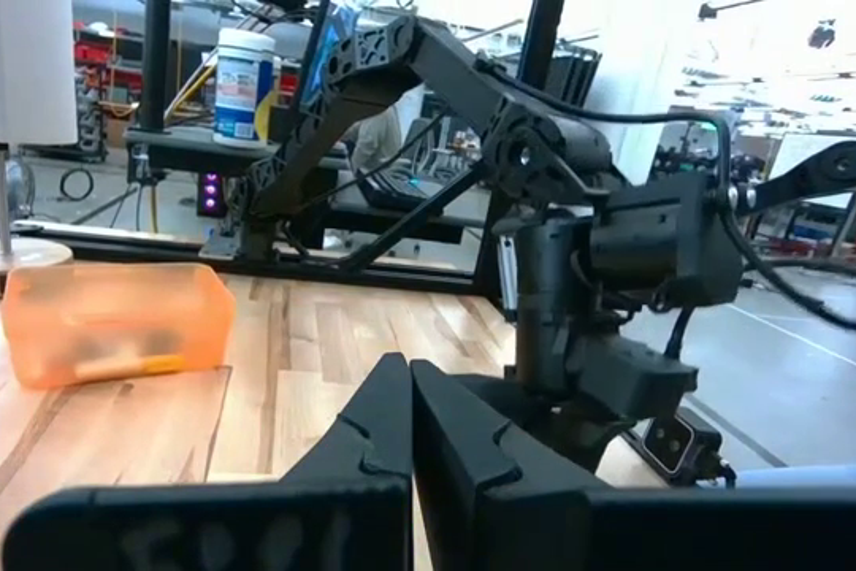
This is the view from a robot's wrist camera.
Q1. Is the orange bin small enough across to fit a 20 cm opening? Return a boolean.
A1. True

